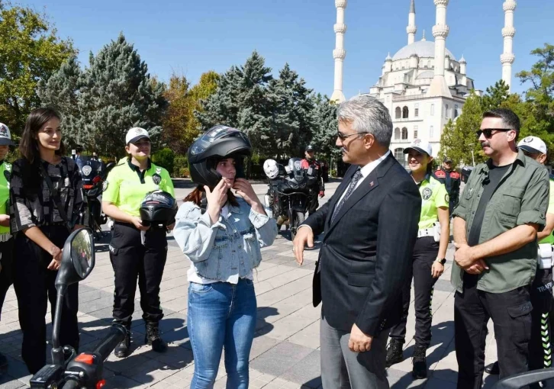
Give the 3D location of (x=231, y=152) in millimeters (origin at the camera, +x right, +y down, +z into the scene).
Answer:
(-253, -236, 2523)

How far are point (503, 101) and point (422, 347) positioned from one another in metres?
48.5

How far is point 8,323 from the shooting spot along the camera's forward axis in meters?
4.96

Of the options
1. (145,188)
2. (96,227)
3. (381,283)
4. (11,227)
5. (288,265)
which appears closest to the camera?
(381,283)

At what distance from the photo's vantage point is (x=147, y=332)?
4395 millimetres

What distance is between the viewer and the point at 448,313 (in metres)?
5.70

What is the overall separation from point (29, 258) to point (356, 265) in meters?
2.55

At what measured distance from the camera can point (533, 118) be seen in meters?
37.4

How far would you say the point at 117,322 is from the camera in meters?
4.16

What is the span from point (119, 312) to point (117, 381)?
0.67 m

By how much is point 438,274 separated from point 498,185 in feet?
4.31

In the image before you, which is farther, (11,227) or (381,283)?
(11,227)

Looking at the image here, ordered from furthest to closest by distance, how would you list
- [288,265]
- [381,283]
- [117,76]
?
[117,76]
[288,265]
[381,283]

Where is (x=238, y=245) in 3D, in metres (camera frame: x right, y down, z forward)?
(-0.24, 0.32, 2.81)

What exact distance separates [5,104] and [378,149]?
36.3m

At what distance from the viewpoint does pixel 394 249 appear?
2229 mm

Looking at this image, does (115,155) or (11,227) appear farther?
(115,155)

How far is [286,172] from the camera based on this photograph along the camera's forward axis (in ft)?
36.3

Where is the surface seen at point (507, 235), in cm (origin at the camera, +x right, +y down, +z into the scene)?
(143, 25, 281)

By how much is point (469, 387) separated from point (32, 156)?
362 cm

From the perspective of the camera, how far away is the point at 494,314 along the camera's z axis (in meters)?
2.94

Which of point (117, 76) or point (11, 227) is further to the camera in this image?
point (117, 76)

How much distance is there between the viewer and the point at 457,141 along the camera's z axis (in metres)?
57.1
